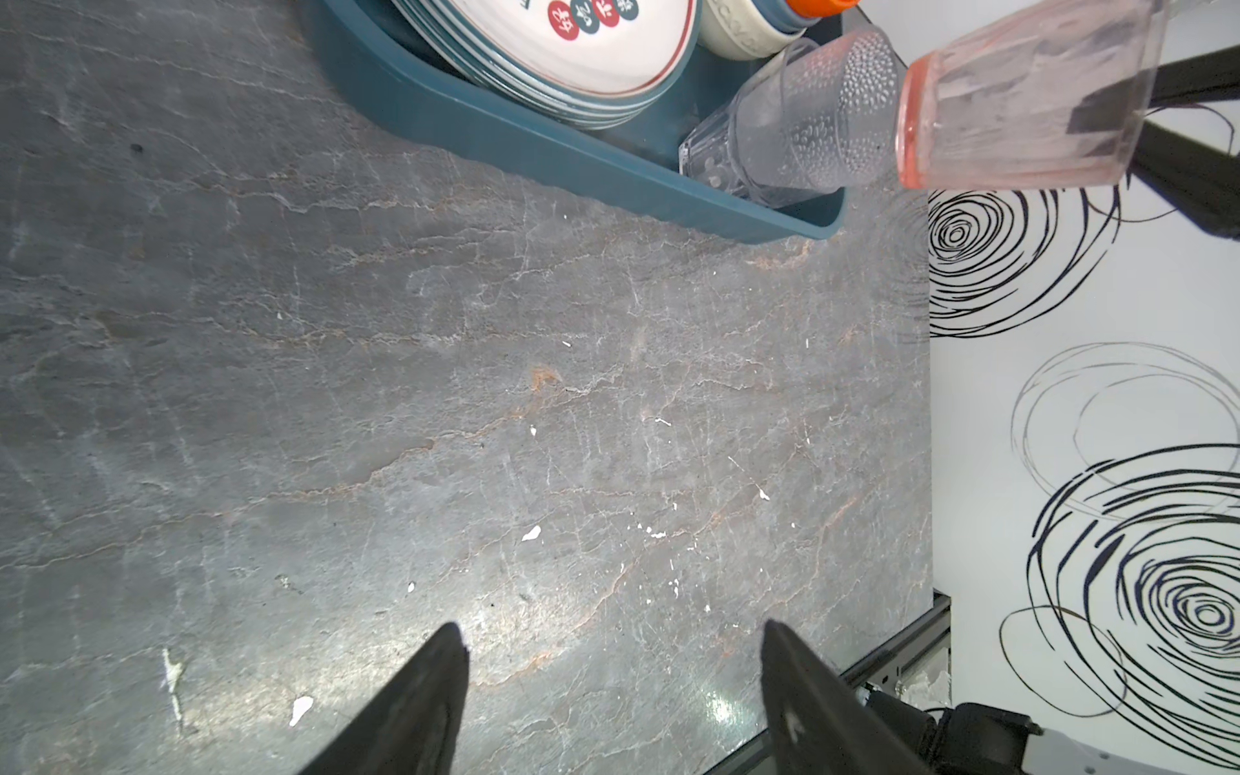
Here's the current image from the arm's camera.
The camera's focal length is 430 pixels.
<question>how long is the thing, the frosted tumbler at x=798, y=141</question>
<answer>137 millimetres</answer>
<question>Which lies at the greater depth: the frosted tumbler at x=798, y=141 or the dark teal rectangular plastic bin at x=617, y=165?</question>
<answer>the frosted tumbler</answer>
